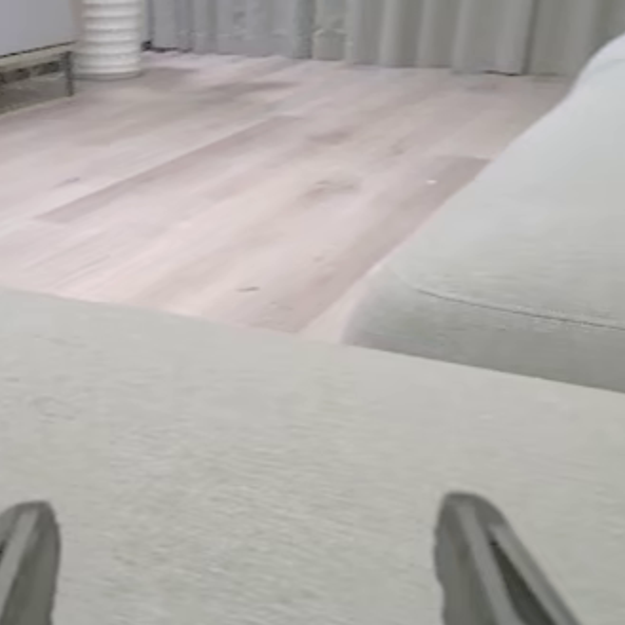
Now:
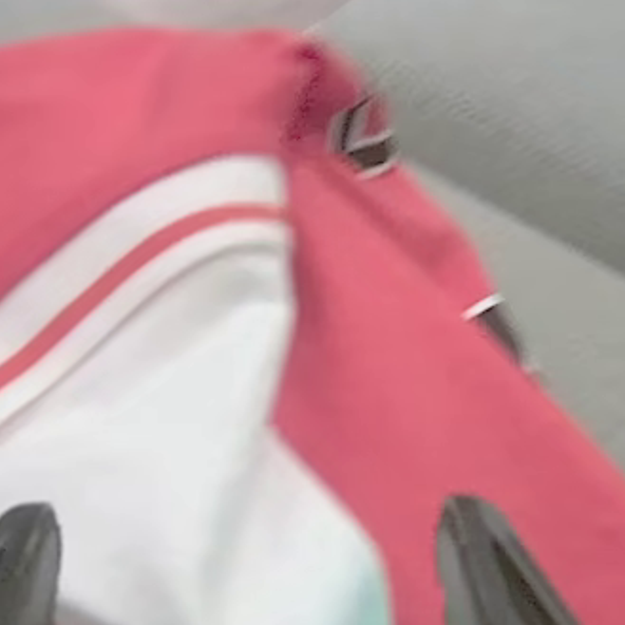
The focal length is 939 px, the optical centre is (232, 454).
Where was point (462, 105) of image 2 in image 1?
[521, 313]
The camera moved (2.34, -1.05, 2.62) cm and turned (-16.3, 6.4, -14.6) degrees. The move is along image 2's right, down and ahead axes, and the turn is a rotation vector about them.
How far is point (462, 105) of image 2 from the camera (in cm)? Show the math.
In image 1: (521, 313)
Lens distortion: small
With the camera's turn undone = (521, 313) rotated by (16.3, -6.4, 14.6) degrees = (489, 103)
Parallax in x = 489 - 462 = 27 px
Pixels from centre = 489 - 232 = 257 px
Depth = (focal length × move right - pixels from centre × move ahead) / parallax = (939 × 2.34 - 257 × 2.62) / 27 = (2197.26 - 673.34) / 27 = 1523.92 / 27 = 56.4 cm
